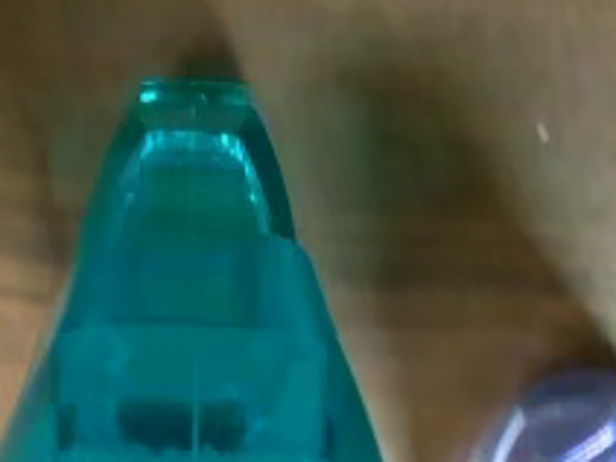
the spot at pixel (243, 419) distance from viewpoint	3 inches.
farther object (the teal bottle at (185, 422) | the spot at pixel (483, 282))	The spot at pixel (483, 282).
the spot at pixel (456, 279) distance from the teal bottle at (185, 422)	6 inches.
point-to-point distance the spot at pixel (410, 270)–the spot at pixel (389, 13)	2 inches.
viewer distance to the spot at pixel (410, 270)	8 inches.
